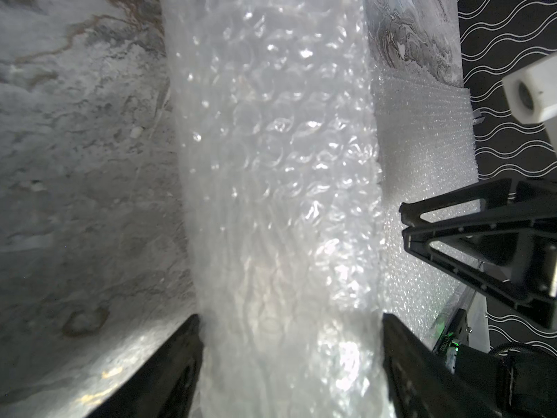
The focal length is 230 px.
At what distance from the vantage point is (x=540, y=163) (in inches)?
16.97

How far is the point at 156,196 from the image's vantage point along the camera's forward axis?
116 millimetres

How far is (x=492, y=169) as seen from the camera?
1.618 ft

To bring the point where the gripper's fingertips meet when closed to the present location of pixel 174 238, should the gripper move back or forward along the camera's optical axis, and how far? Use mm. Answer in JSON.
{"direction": "forward", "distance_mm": 24}

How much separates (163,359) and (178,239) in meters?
0.06

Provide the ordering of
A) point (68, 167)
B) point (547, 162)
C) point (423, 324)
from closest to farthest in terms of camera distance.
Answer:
1. point (68, 167)
2. point (423, 324)
3. point (547, 162)

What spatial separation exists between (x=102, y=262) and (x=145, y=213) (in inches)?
0.96

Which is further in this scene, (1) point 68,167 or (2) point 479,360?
(2) point 479,360

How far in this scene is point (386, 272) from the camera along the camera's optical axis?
24.2cm

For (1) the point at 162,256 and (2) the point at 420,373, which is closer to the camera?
(2) the point at 420,373

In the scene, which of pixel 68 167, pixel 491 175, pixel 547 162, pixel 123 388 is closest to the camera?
pixel 123 388

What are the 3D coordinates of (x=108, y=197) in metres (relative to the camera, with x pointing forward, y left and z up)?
(0.105, 0.073, 0.005)

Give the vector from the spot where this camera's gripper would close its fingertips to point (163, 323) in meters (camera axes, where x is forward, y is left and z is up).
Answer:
(0.022, 0.062, -0.005)

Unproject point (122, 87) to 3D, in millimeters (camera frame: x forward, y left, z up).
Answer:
(107, 69, 51)

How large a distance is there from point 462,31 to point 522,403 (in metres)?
0.64

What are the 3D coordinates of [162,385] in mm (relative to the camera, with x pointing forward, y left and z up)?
(71, 33, -47)

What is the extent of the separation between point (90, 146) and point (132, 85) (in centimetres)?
3.2

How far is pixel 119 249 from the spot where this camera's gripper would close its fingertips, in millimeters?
83

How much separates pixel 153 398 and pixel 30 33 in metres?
0.12

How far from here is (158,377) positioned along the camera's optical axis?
0.226 feet

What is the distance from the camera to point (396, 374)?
0.08 metres

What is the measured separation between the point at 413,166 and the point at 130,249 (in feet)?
0.99

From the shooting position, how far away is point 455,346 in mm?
355

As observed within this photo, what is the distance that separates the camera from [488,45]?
451 millimetres

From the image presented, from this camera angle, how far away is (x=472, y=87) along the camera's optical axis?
487 mm

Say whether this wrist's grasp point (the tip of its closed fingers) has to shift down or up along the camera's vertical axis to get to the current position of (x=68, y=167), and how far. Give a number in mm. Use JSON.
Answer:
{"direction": "up", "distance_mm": 62}

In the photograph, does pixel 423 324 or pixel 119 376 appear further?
pixel 423 324
